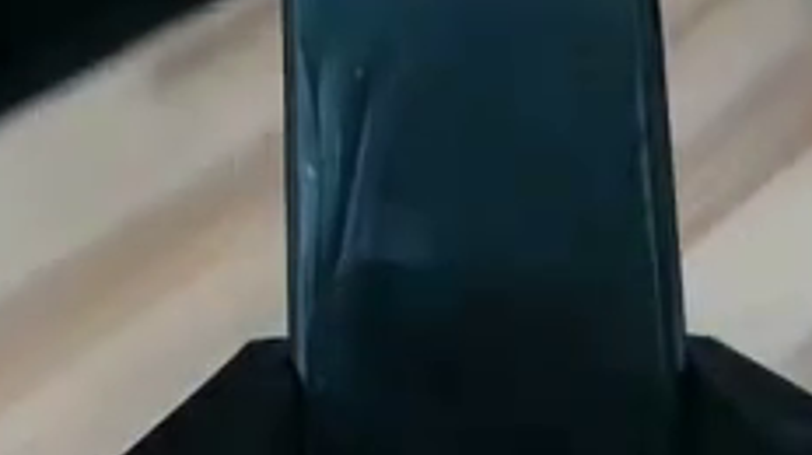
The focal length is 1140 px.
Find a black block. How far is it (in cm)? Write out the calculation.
Position in the image: (474, 236)
Endpoints: (287, 253), (675, 243)
Apparent size = sqrt((675 - 287)^2 + (253 - 243)^2) = 388 px
True size ≈ 3.3 cm
Distance from the camera = focal length * true size / apparent size = 1140 * 3.3 / 388 = 9.7 cm
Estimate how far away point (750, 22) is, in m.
0.421
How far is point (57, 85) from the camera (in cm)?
39.9
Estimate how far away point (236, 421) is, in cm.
8.6
